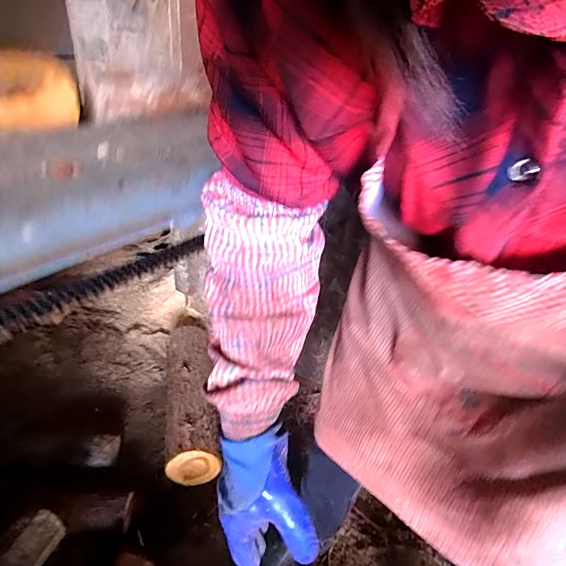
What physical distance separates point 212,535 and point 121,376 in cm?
65.1

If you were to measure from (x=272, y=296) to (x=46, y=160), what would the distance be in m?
0.248

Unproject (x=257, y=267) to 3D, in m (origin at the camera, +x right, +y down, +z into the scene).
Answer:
(-0.022, -0.014, 0.359)

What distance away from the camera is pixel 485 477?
0.505 m

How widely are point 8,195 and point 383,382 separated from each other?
0.487 metres

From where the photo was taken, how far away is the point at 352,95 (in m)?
0.229

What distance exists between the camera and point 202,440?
1.031 metres

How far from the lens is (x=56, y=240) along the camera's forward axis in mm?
333

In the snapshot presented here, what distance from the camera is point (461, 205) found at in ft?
0.727

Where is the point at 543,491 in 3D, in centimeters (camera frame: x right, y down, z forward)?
(29.3, 23.4, 45.7)

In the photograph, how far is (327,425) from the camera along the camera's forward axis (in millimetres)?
665

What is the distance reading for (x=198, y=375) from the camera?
1219 mm

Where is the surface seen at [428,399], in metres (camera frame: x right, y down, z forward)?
(0.199, 0.159, 0.559)

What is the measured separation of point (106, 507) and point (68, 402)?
0.512m

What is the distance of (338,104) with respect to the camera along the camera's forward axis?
0.233m

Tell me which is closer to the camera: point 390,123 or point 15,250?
point 390,123

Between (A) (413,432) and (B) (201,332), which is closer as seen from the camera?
(A) (413,432)

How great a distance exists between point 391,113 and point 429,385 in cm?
42.7

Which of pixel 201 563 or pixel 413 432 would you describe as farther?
pixel 201 563

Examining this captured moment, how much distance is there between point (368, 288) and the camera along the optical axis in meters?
0.575

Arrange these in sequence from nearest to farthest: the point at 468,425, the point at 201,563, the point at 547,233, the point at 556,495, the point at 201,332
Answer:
the point at 547,233 → the point at 556,495 → the point at 468,425 → the point at 201,563 → the point at 201,332

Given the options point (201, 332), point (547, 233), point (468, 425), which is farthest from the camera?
point (201, 332)

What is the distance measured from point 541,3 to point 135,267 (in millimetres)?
606
